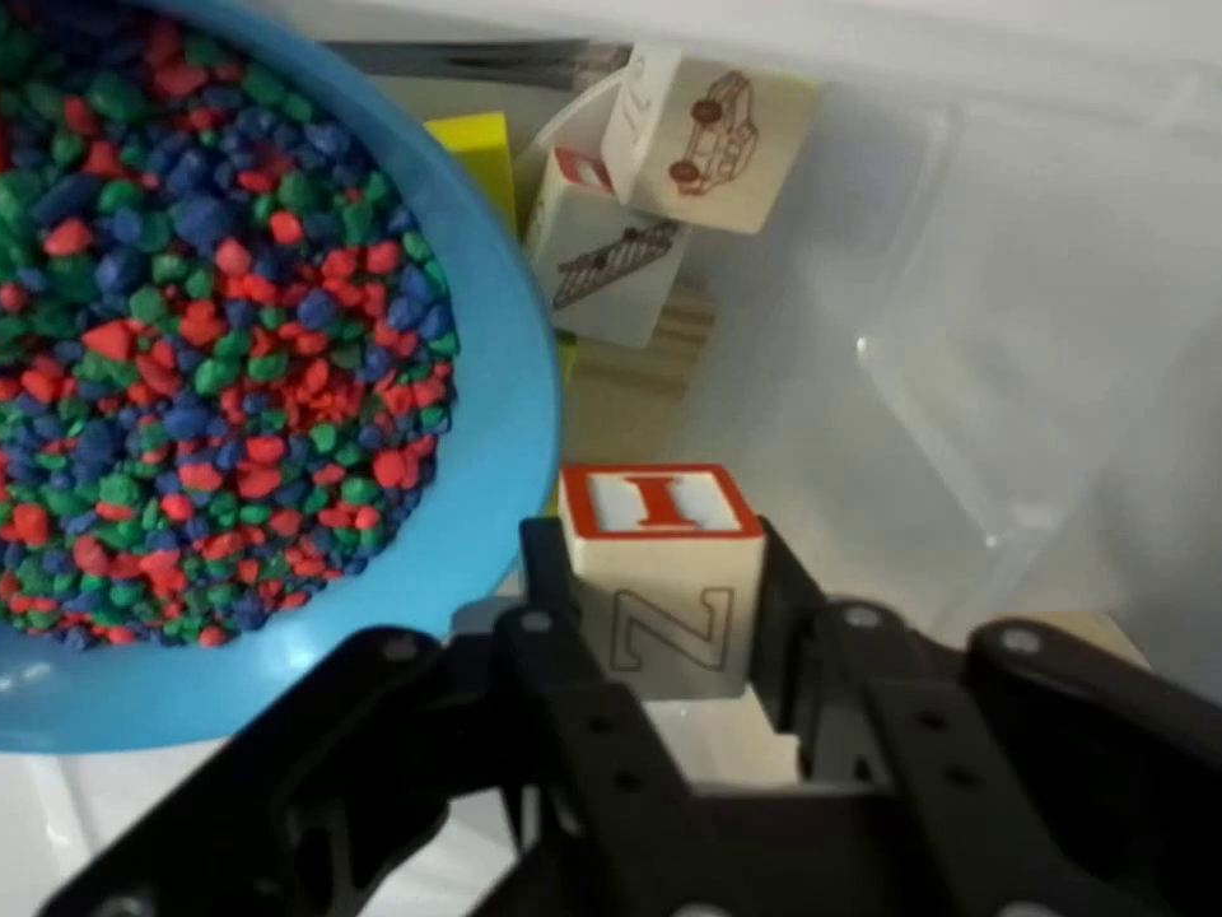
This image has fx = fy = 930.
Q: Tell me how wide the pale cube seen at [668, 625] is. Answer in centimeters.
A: About 2.9cm.
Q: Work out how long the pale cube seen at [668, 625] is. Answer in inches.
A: About 1.6in.
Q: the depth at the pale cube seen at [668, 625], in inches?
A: About 5.8in.
